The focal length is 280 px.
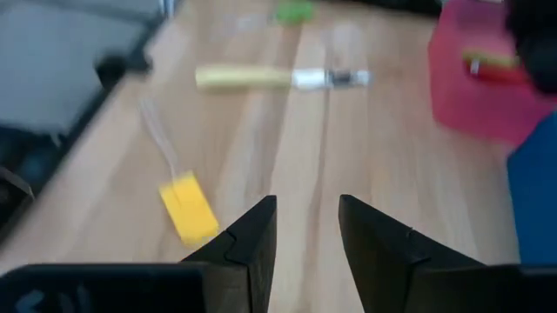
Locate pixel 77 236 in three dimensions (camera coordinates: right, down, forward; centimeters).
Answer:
(-15.4, 6.0, 21.4)

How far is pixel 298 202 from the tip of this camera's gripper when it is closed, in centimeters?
13.9

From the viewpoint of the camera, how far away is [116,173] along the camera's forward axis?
0.245 metres

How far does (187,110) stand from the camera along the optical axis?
291mm

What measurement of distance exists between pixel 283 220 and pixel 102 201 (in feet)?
0.491

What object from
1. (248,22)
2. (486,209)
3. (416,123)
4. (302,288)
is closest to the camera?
(302,288)

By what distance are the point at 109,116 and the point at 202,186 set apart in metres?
0.124

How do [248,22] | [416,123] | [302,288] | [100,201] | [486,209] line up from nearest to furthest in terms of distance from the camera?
1. [302,288]
2. [100,201]
3. [486,209]
4. [416,123]
5. [248,22]

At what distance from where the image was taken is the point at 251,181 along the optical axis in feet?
0.831

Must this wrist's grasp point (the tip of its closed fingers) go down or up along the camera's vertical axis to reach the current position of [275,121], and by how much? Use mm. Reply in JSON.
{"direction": "up", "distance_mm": 56}

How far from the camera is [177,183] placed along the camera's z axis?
0.780ft

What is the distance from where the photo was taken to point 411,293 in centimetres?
5.9

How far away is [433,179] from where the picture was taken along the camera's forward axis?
0.895ft

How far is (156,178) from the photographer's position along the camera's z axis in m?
0.246

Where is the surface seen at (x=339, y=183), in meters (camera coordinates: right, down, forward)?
(0.055, 0.023, 0.260)

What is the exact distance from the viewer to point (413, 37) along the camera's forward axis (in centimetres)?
40.3

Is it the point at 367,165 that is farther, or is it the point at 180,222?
the point at 367,165

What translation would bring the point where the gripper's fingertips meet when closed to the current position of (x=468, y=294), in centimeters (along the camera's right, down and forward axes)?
(1.9, 0.3, -6.6)

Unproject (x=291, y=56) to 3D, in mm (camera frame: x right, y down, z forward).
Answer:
(14, -126, 354)

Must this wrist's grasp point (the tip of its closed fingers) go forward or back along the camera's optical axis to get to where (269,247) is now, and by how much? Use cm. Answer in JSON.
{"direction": "back", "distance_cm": 2.8}

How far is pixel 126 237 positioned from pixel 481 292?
233mm

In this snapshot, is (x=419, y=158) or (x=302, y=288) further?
(x=419, y=158)

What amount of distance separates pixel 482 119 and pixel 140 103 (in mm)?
359

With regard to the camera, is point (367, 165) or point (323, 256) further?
point (367, 165)

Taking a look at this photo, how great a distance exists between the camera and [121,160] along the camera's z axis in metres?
0.253

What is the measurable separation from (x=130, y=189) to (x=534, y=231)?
0.340 m

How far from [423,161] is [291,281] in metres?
0.178
